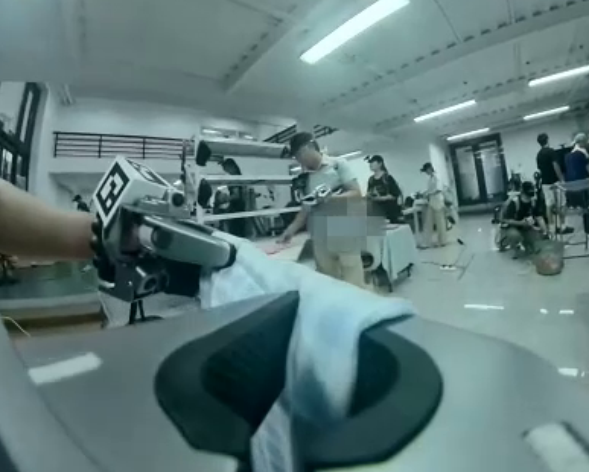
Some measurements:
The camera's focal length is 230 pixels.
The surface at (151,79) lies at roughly 2.27 m from the camera.
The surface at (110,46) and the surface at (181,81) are 1.03 m apart.
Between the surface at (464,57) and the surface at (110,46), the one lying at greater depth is the surface at (464,57).
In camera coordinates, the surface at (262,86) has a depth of 2.86 m.
